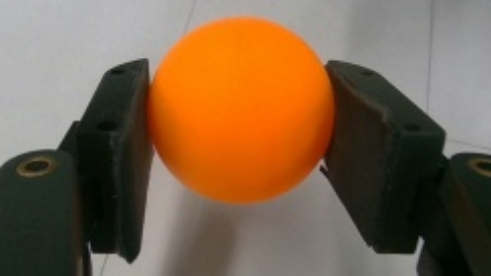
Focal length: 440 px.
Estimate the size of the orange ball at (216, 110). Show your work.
Physical span ≈ 3.5 cm
Endpoints: (149, 110), (333, 110)
Span in pixels = 333 - 149 = 184 px
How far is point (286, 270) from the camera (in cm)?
13.0
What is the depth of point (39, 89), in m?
0.155
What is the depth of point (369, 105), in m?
0.074
